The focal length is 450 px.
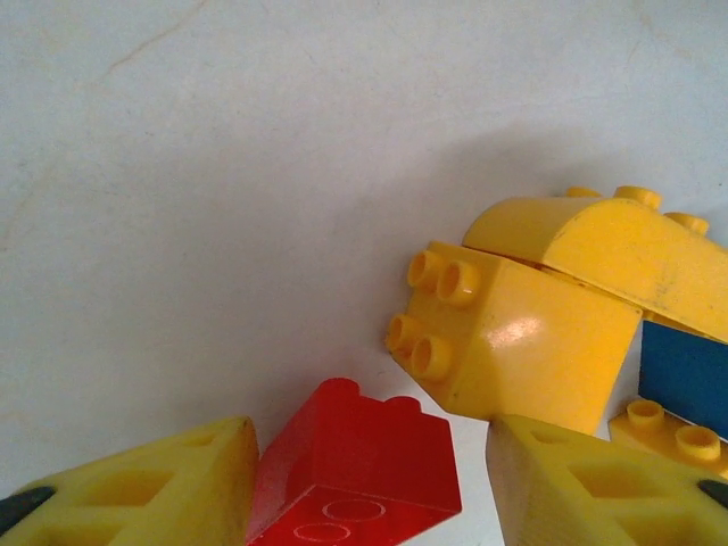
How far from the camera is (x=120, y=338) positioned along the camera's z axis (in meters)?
0.095

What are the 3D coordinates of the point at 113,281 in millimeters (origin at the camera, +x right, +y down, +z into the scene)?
(-52, 2, 93)

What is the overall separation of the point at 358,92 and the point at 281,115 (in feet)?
0.060

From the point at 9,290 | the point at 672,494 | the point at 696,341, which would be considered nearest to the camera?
the point at 672,494

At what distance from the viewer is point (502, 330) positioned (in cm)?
8.5

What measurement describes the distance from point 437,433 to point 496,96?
8.1 centimetres

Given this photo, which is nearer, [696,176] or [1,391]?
[1,391]

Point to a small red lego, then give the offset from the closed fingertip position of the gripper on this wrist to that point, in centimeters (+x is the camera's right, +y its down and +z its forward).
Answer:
(354, 456), offset (-0.3, -0.1, -1.2)

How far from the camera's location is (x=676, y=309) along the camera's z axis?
9.7 centimetres

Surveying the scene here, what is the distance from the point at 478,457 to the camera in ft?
0.418

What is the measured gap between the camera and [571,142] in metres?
0.118

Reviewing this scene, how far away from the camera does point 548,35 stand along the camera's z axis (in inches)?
4.38

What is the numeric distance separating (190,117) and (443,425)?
0.268 feet

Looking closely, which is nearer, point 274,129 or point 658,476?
point 658,476

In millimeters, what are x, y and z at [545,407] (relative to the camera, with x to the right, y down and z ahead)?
(37, 28, 91)

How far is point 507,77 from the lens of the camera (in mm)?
110

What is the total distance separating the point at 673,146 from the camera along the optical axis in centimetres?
12.8

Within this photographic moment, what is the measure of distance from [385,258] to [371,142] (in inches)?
1.08
